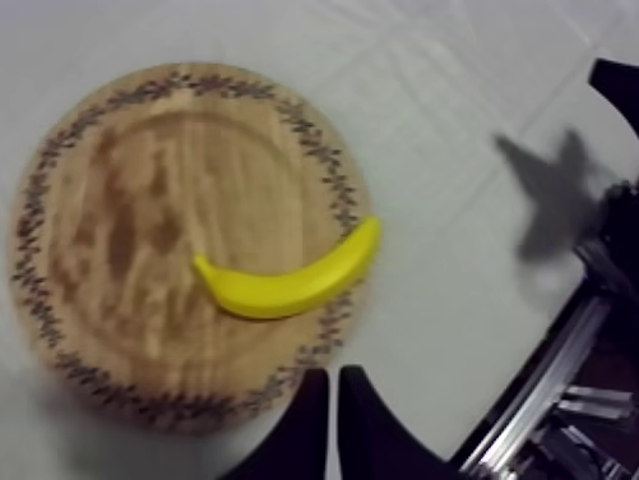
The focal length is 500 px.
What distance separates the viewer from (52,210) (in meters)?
0.33

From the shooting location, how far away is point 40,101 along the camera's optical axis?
0.35m

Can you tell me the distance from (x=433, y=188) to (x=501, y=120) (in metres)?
0.10

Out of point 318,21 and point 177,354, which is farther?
point 318,21

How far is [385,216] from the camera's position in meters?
0.38

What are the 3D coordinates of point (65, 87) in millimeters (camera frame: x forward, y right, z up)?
(353, -208, 126)

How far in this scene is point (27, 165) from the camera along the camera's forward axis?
33.3cm

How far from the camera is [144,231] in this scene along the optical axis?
0.34 metres

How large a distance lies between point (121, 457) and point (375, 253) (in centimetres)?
24.2

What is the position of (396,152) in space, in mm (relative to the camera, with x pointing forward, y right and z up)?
(388, 61, 70)

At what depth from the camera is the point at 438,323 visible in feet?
1.20

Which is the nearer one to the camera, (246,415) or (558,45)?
(246,415)

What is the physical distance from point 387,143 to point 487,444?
252 millimetres

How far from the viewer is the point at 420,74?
1.333ft

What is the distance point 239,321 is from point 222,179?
0.10 metres

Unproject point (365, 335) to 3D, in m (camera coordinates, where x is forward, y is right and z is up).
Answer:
(0.354, 0.033, -0.069)

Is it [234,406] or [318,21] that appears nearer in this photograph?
[234,406]

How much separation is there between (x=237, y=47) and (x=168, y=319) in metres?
0.22

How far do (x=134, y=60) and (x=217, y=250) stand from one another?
0.17 metres

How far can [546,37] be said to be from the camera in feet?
1.44

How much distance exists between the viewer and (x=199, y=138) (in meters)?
0.36
